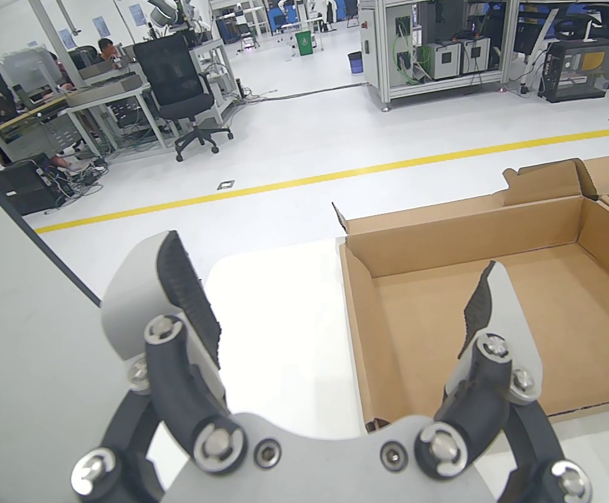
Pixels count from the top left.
Operator: How far apart are pixel column 372, row 102 and pixel column 66, row 100 in real space, point to point?
a: 3.20 metres b: 0.78 metres c: 1.25 metres d: 2.00 metres
Robot: a
Operator: how far pixel column 11, row 119 from pixel column 160, row 129
a: 1.33 metres b: 0.70 metres
Robot: a
Operator: how far between pixel column 565, row 429 and pixel column 580, row 192
a: 0.29 metres b: 0.05 metres c: 0.09 metres d: 0.17 metres
Robot: a
Operator: Looking at this photo, what's the depth of pixel column 160, row 129?
a: 1.93 metres b: 3.53 metres
Robot: b
Operator: Work out how far pixel column 333, row 300 is from the camera's viewpoint.
a: 0.40 metres b: 0.21 metres
Robot: a
